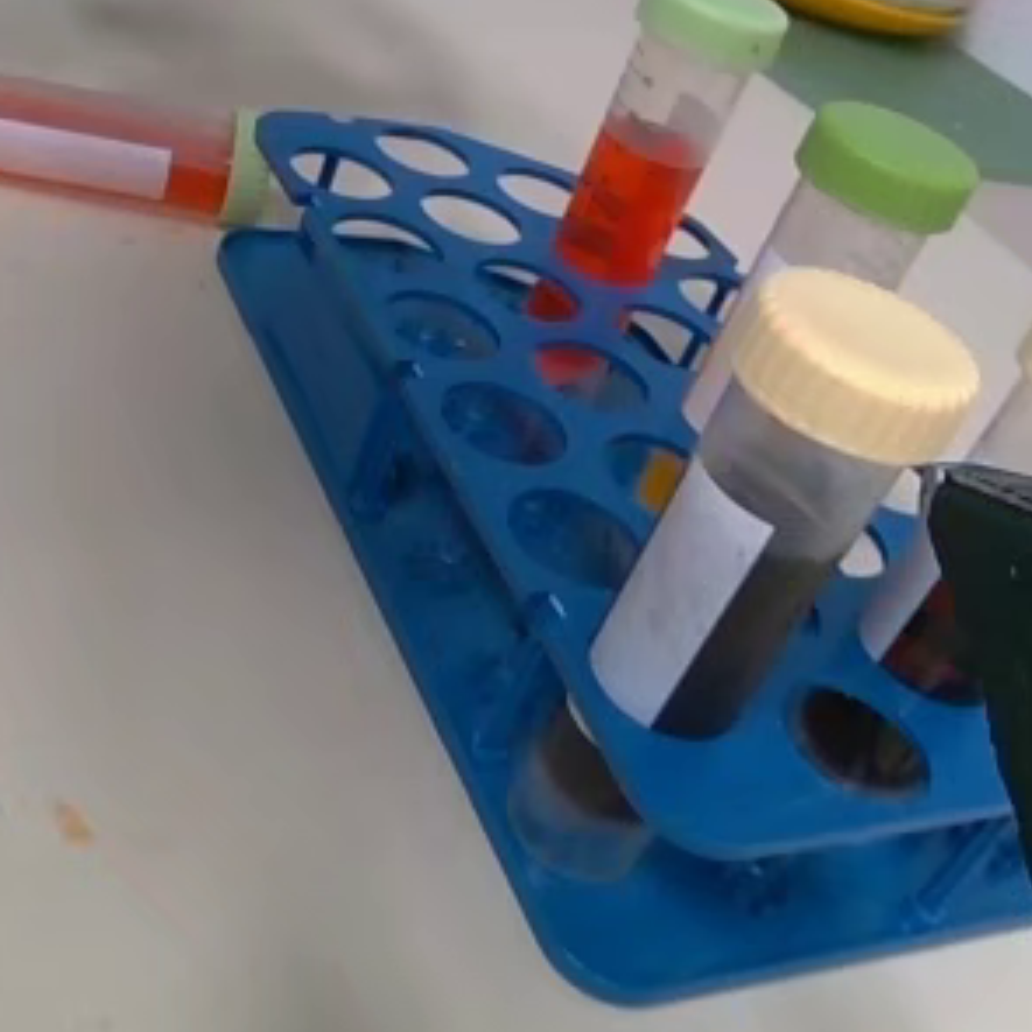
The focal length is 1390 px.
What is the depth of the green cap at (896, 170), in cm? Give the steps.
Actual span ≈ 3.5 cm
Endpoints: (809, 127), (963, 204)
Span in pixels = sqrt((963 - 809)^2 + (204 - 127)^2) = 172 px
Depth = focal length * actual span / span in pixels = 1390 * 3.5 / 172 = 28.3 cm
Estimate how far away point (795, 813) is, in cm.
23.2
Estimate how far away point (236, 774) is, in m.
0.253
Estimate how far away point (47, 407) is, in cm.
32.2
